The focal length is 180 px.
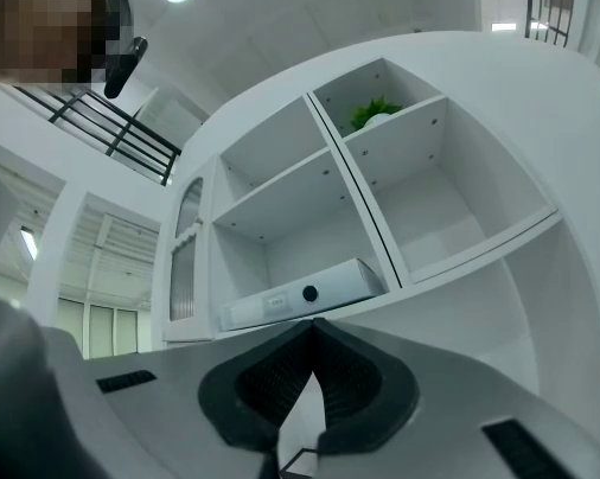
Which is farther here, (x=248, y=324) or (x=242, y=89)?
(x=242, y=89)

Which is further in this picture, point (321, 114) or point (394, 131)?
point (321, 114)

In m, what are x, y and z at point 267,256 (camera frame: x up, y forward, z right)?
(-0.065, 0.669, -0.123)

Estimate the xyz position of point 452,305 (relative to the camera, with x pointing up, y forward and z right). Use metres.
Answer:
(-0.164, 0.338, 0.367)

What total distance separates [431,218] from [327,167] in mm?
313

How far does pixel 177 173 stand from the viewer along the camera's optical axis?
173.6 centimetres

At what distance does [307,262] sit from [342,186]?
260 millimetres

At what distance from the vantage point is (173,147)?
2037 mm

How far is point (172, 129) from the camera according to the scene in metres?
2.725

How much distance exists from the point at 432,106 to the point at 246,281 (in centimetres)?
66.2

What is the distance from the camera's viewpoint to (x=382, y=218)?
25.9 cm

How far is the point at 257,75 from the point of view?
2.529 metres

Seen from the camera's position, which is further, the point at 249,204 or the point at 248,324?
the point at 249,204

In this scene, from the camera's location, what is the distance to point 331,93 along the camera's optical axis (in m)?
0.477

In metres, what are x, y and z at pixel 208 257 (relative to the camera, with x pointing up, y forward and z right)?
(-0.049, 0.448, -0.242)

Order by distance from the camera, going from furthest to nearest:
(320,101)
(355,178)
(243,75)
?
1. (243,75)
2. (320,101)
3. (355,178)

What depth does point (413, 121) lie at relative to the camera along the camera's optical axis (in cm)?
30.3

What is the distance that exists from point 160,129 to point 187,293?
3941 mm

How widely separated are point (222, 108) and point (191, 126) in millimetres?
1587

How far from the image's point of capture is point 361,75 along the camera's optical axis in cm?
42.6

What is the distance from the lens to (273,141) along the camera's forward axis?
626 mm

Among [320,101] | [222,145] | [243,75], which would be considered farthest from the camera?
[243,75]

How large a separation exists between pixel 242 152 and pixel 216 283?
0.498 metres
